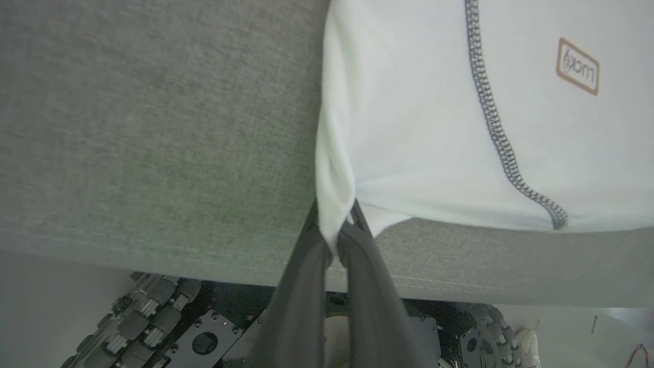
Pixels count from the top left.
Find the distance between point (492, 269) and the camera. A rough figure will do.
0.20 meters
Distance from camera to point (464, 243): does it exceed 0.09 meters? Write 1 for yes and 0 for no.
1
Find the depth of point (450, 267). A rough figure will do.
0.19 meters
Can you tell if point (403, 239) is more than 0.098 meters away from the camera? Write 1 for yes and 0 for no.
1
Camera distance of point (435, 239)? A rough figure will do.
0.18 meters
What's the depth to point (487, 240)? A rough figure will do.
0.19 meters
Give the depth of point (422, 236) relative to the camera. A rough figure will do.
0.17 meters
